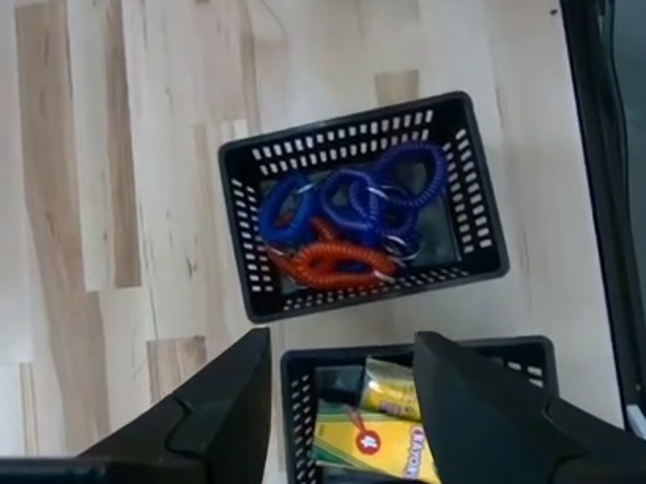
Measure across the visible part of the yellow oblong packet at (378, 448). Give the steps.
Real size: about 3.3 cm
Opposite edges: (375, 469), (385, 415)
Size in the image = sqrt((385 - 375)^2 + (469 - 415)^2) = 55 px
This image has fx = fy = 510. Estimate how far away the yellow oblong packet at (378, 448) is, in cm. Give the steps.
Distance from the camera = focal length * real size / size in the image = 510 * 3.3 / 55 = 30.6 cm
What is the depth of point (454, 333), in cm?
34.7
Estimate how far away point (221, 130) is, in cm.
37.5
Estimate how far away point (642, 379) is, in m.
0.33
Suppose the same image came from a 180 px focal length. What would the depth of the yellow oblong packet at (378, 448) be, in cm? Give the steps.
Distance from the camera = focal length * real size / size in the image = 180 * 3.3 / 55 = 10.8 cm
